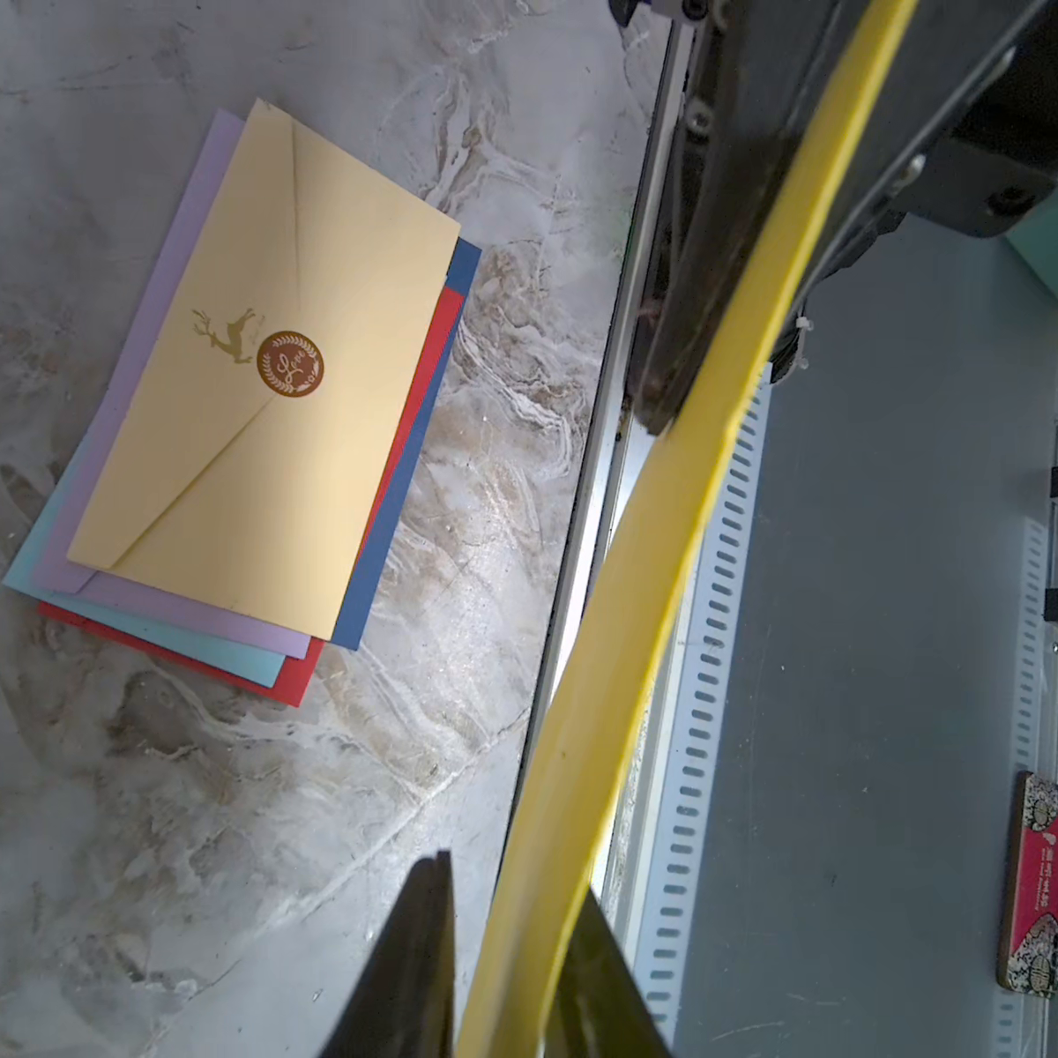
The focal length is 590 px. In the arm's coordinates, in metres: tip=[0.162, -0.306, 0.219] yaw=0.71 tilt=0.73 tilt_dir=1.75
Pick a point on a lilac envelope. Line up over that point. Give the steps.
Lilac envelope: pixel (60, 575)
Going straight down, the gripper lands at: (317, 725)
Error right in the picture ≈ -0.105 m
Error up in the picture ≈ 0.062 m
Picture right, in the arm's axes = (cos(yaw), sin(yaw)) = (cos(0.71), sin(0.71)) = (0.758, 0.652)
Picture up, in the arm's axes = (-sin(yaw), cos(yaw)) = (-0.652, 0.758)
Move = error right × picture right + error up × picture up = -0.105 × (0.758, 0.652) + 0.062 × (-0.652, 0.758) = (-0.120, -0.021) m
New position = tip + move = (0.162, -0.306) + (-0.120, -0.021) = (0.042, -0.327) m
Length of the move = √((-0.120)² + (-0.021)²) = 0.122 m
Lined up already (within 0.02 m)? 0.122 ≥ 0.02, so no
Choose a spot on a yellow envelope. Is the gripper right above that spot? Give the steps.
Yellow envelope: pixel (230, 501)
Going straight down, the gripper lands at: (317, 725)
Error right in the picture ≈ -0.044 m
Error up in the picture ≈ 0.096 m
Picture right, in the arm's axes = (cos(yaw), sin(yaw)) = (cos(0.71), sin(0.71)) = (0.758, 0.652)
Picture up, in the arm's axes = (-sin(yaw), cos(yaw)) = (-0.652, 0.758)
Move = error right × picture right + error up × picture up = -0.044 × (0.758, 0.652) + 0.096 × (-0.652, 0.758) = (-0.096, 0.044) m
New position = tip + move = (0.162, -0.306) + (-0.096, 0.044) = (0.066, -0.262) m
Length of the move = √((-0.096)² + 0.044²) = 0.106 m
Lined up (within 0.02 m)? 0.106 ≥ 0.02, so no
